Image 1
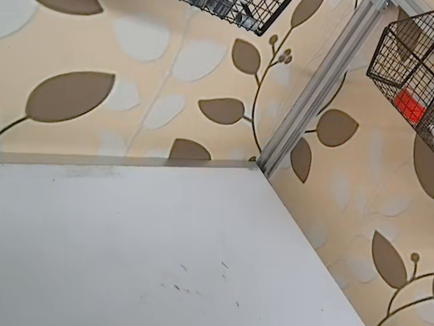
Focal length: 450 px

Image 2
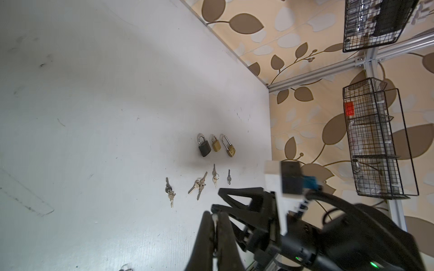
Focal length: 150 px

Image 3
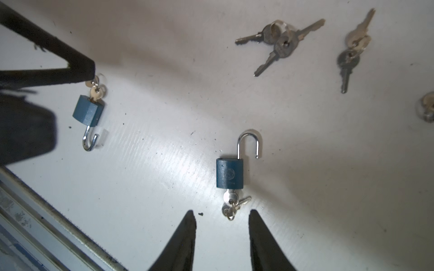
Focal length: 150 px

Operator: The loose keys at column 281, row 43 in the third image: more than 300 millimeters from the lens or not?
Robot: No.
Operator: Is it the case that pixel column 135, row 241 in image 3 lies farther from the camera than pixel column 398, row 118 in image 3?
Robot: Yes.
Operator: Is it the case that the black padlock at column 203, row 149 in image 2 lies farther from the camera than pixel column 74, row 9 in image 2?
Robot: Yes.
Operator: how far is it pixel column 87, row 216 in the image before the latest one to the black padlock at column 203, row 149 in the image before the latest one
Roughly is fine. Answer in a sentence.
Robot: That's roughly 241 millimeters.
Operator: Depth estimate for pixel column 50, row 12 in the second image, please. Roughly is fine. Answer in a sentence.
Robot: I'd estimate 204 millimeters.
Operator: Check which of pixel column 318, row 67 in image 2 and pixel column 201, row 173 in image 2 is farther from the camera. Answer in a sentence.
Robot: Pixel column 318, row 67 in image 2 is the farther one.
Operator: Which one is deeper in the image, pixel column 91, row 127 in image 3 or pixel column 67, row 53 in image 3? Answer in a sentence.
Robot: Pixel column 91, row 127 in image 3 is further away.
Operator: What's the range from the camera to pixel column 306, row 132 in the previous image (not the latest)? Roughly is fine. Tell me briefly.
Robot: Looks like 750 millimeters.
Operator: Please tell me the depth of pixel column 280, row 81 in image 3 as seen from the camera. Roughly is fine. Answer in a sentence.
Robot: Pixel column 280, row 81 in image 3 sits about 135 millimeters away.
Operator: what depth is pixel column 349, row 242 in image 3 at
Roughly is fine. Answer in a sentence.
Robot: Its depth is about 127 millimeters.
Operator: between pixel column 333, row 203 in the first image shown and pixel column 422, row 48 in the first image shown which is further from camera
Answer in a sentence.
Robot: Pixel column 333, row 203 in the first image shown lies farther out.
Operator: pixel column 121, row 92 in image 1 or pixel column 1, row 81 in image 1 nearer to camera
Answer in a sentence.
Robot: It looks like pixel column 1, row 81 in image 1 is nearer.
